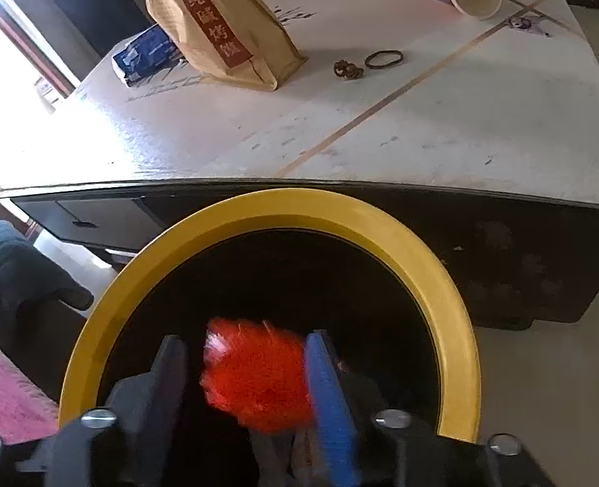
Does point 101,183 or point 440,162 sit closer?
point 440,162

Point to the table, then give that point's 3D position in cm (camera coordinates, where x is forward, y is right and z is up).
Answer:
(429,121), at (36.8, 13.7, 12.5)

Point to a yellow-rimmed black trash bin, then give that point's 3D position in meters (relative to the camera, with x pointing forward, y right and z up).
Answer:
[460, 321], at (0.167, 0.076, -0.035)

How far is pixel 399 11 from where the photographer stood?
0.518 metres

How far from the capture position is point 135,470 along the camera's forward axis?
0.061m

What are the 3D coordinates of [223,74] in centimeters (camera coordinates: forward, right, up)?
(51.2, -10.3, 24.5)

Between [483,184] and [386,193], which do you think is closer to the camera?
[483,184]

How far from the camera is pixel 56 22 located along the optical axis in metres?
1.227

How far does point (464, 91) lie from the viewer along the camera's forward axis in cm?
37.4

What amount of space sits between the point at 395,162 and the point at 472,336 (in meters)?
0.227

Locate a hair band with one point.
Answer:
(385, 59)

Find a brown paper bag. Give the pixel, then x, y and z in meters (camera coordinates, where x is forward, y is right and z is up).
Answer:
(215,14), at (0.415, -0.094, 0.288)

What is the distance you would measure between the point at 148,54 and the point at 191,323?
0.704 meters

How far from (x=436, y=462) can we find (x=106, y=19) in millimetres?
1992

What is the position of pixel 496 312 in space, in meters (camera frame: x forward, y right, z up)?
(0.480, 0.275, -0.090)

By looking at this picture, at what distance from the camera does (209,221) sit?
274mm

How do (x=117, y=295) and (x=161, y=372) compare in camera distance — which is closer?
(x=161, y=372)

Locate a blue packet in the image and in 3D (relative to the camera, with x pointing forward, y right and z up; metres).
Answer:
(143, 52), at (0.746, -0.337, 0.440)

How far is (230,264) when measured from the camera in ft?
0.952

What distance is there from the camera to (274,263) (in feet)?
0.940

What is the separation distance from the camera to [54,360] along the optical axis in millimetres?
660

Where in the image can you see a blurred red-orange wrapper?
(254, 384)

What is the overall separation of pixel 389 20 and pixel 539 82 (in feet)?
0.871
